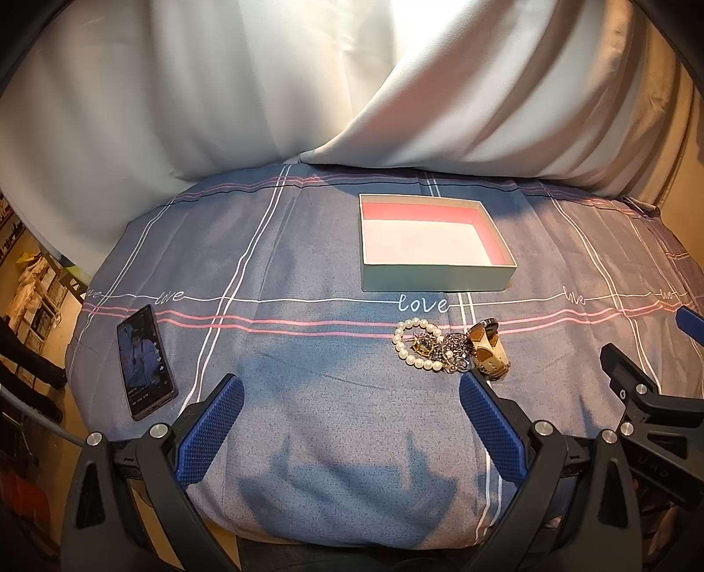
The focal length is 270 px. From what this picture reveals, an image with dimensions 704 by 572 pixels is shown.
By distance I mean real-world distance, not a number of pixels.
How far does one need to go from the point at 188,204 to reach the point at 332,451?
582mm

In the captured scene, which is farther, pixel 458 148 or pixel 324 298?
pixel 458 148

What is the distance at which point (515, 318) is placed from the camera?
0.301 metres

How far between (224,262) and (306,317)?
0.581ft

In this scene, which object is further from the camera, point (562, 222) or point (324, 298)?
point (562, 222)

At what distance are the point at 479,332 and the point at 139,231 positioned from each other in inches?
26.50

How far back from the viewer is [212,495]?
177 mm

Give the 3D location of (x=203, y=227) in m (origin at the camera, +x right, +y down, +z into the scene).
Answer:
(-0.282, -0.131, 0.446)

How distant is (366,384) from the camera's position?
10.02 inches

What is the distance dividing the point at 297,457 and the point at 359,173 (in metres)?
0.510

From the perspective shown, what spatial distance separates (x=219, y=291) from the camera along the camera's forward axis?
347mm

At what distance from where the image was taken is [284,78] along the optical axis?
1.108ft

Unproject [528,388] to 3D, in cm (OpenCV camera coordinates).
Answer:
(19.5, 10.2, 23.8)

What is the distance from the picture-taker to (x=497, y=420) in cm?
7.5

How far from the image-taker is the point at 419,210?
40.7 cm

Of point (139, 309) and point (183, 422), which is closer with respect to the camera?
point (183, 422)

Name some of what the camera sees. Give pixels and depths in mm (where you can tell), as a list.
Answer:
- pearl bracelet (416, 345)
- beige strap (488, 347): 236 mm
- cloth (308, 351): 282 mm
- smartphone (144, 361): 260 mm
- open box (439, 275): 309 mm

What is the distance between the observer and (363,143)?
406mm
